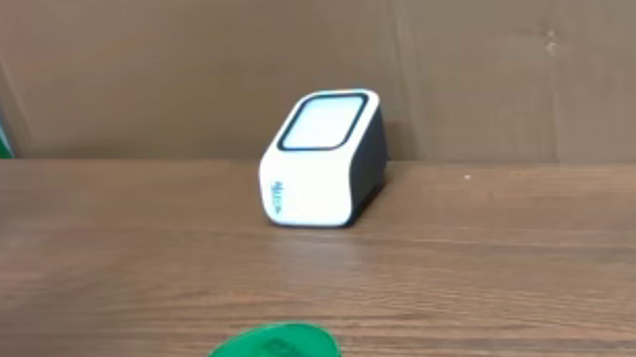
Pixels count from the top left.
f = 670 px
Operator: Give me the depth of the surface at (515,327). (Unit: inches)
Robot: Maybe 16 inches.
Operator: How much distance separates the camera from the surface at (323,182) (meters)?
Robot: Depth: 0.58 meters.
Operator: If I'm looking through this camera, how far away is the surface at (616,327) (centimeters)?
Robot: About 38 centimeters from the camera.
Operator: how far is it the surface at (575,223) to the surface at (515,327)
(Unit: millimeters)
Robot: 138 millimeters or so.
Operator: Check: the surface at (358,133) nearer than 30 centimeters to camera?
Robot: No
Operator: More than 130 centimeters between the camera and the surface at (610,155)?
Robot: No
